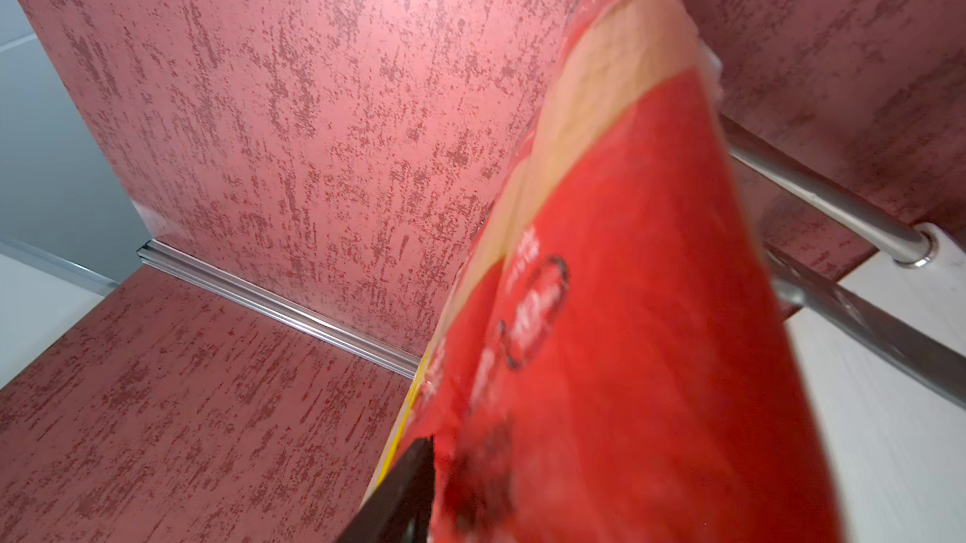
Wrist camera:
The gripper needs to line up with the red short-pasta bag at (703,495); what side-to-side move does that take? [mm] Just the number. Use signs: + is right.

25

